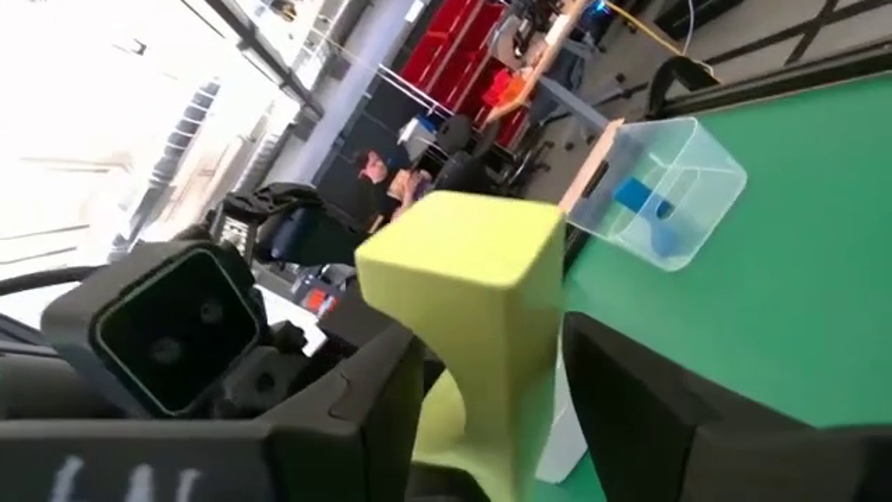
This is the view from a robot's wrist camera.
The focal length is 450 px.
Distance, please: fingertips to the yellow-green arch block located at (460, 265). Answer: 1.7 inches
